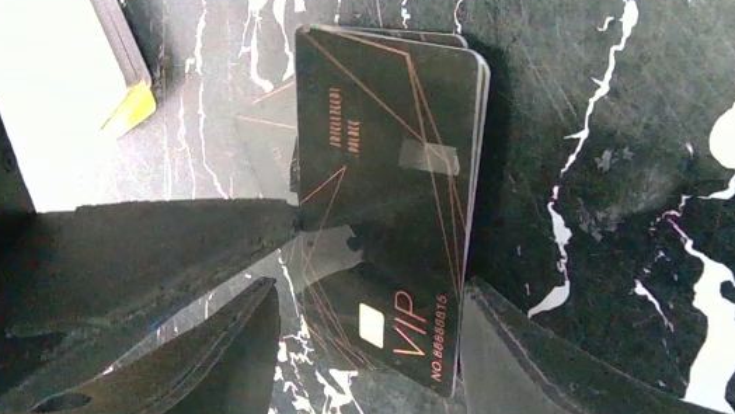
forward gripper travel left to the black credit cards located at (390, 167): 18 millimeters.
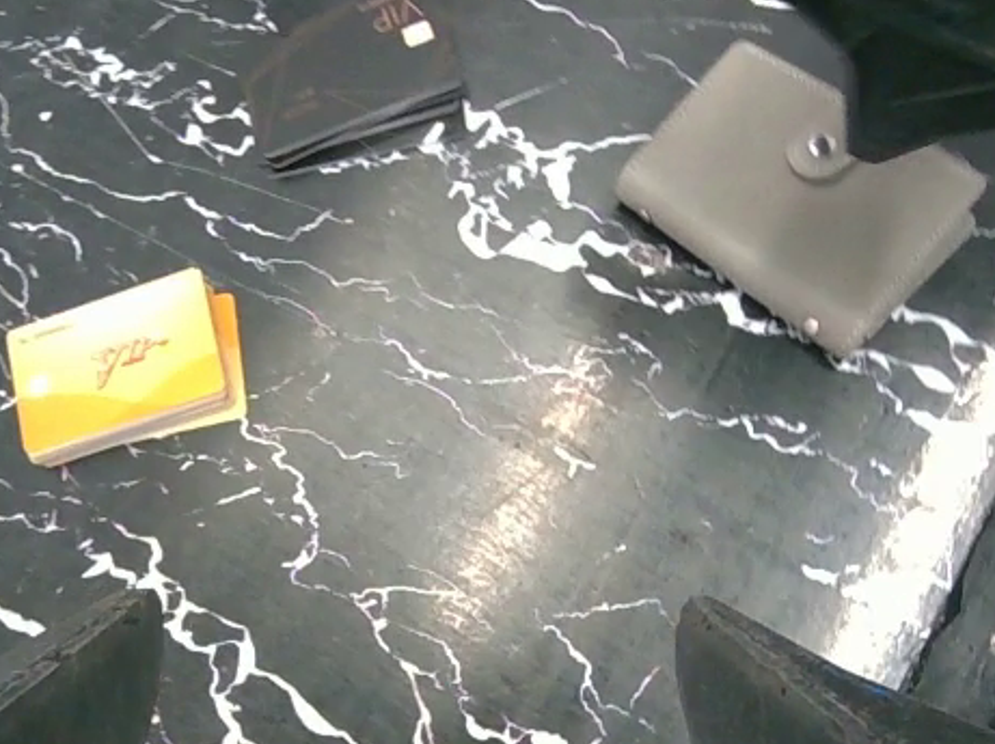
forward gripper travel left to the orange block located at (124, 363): 193 millimeters.
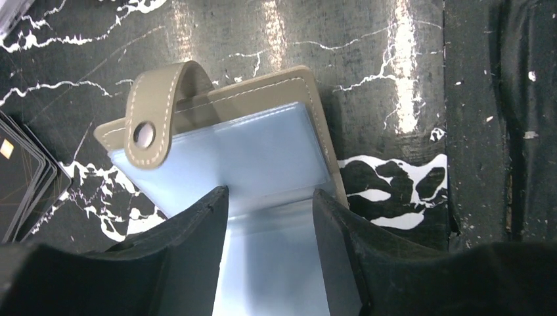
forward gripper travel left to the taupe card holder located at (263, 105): 15 millimeters.
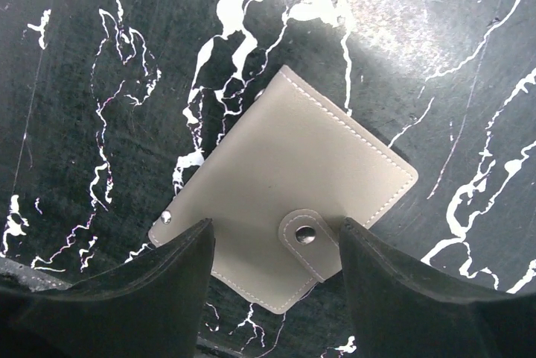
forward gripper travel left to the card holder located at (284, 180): 10 millimeters.
